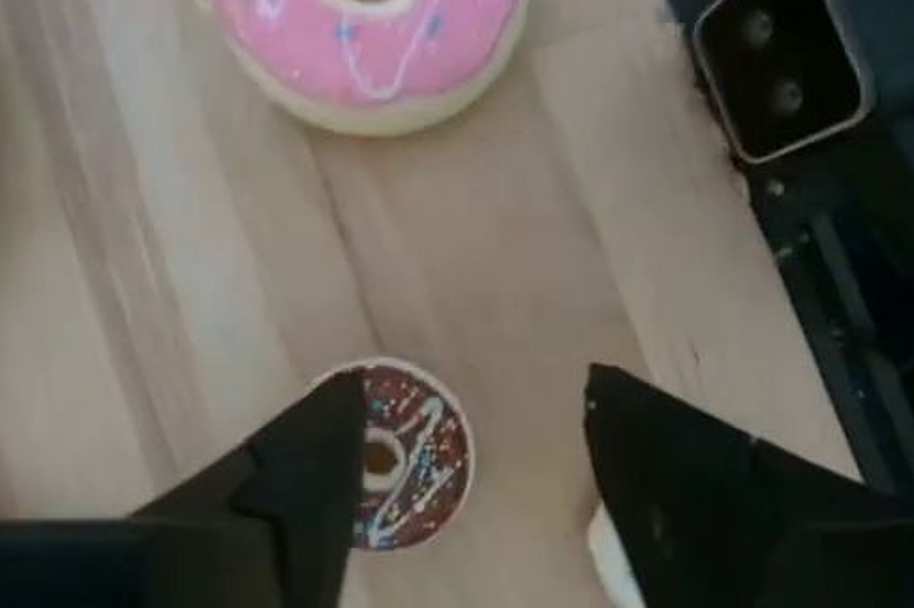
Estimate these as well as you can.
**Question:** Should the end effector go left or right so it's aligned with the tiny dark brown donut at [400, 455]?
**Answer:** Left.

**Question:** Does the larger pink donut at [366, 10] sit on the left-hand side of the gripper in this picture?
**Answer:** Yes.

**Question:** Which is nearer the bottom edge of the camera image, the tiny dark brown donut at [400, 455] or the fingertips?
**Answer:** The tiny dark brown donut at [400, 455].

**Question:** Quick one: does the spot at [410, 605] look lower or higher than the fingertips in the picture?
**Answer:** Lower.

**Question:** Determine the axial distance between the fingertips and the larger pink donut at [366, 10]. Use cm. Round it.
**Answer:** ~7 cm.

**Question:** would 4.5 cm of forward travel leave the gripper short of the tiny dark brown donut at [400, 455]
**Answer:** No.

